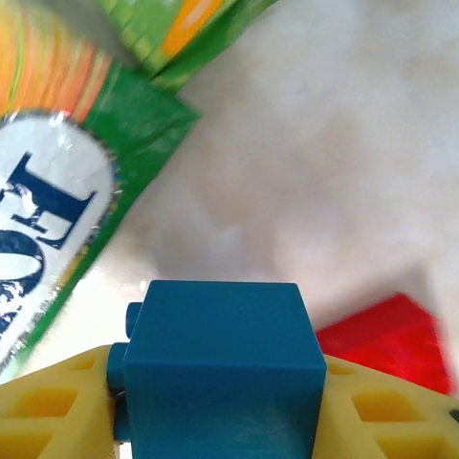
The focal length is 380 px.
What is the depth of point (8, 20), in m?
0.082
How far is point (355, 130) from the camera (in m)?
0.117
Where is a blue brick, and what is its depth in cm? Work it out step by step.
Position in the image: (219, 373)
Edge pixels: (108, 370), (325, 370)
Span in the image = 325 − 108 = 217 px
Actual span ≈ 4.3 cm
Distance from the camera = focal length × actual span ÷ span in the image = 380 × 4.3 ÷ 217 = 7.5 cm
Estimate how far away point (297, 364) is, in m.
0.070
